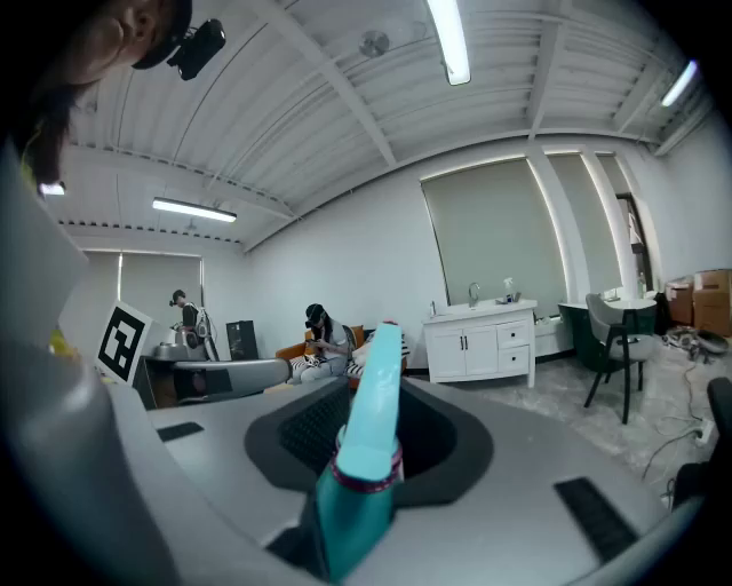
Taking depth into account, the spot at pixel x=213, y=323 and the spot at pixel x=464, y=196 are seventeen feet apart.
The direct distance between the spot at pixel x=309, y=173 and the spot at pixel x=356, y=247 works out to four feet.
The spot at pixel x=410, y=166 and the spot at pixel x=332, y=213 are five feet apart.
Of the spot at pixel x=309, y=173 and the spot at pixel x=332, y=213, the camera is farther from the spot at pixel x=332, y=213.
Checking the spot at pixel x=431, y=258 against the spot at pixel x=213, y=323, the farther from the camera turns out to be the spot at pixel x=213, y=323.
From the lens, the spot at pixel x=356, y=247 is about eight feet away.
